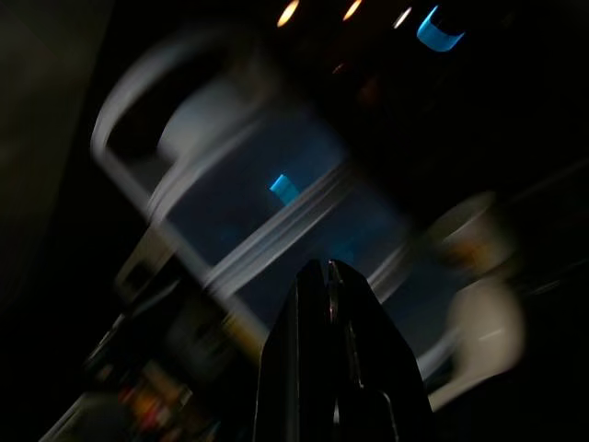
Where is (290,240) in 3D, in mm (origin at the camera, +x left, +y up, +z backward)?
(6, -32, -489)

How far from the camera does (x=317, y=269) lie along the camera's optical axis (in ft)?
0.326

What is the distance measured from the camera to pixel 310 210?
49.4cm

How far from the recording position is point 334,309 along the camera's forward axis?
0.278ft

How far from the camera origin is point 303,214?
1.617 feet

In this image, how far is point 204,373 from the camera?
838mm

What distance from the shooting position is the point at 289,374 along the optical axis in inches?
2.65

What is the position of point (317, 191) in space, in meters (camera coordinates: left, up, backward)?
(-0.030, 0.034, -0.502)

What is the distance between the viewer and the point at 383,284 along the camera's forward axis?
0.453 meters

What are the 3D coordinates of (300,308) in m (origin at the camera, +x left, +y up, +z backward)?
(-0.001, -0.020, -0.080)

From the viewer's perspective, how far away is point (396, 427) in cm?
6.1

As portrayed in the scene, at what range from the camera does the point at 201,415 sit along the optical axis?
2.754 feet
